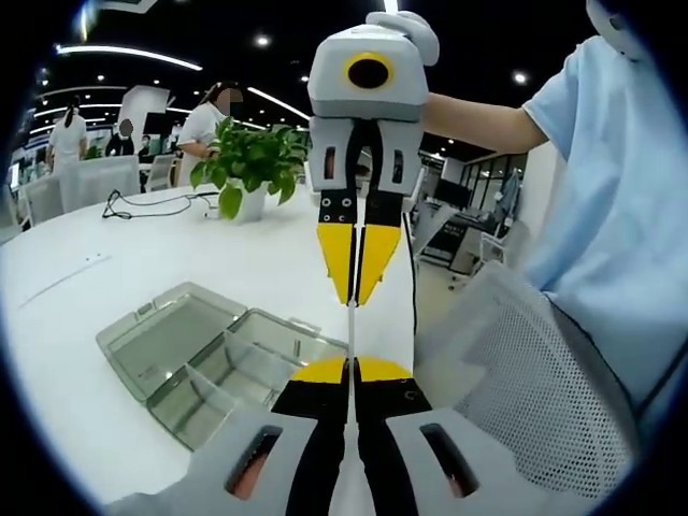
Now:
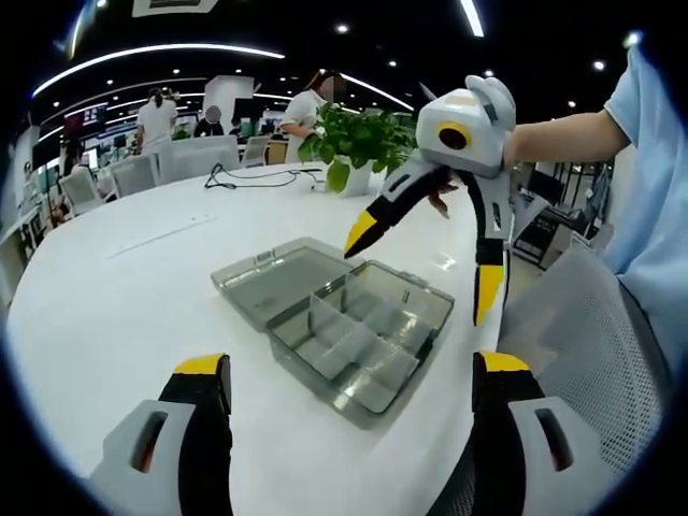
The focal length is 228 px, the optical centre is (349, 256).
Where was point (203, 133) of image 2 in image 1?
[113, 151]
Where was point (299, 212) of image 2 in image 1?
[188, 246]
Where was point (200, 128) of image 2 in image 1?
[111, 144]
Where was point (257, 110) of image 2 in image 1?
[168, 125]
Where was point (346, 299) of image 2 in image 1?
[231, 357]
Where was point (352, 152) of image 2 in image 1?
[244, 174]
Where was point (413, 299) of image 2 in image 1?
[305, 351]
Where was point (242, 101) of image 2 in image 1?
[154, 115]
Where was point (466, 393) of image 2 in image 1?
hidden
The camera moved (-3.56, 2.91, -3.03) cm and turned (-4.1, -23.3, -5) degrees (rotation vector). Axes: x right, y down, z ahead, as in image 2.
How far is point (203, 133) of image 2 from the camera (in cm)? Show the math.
Same point in image 1: (113, 151)
Lens distortion: too large to triangulate
Depth by eye: about 275.4 cm
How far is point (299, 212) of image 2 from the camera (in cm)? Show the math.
Same point in image 1: (188, 246)
Lens distortion: too large to triangulate
Depth by eye: about 52.8 cm
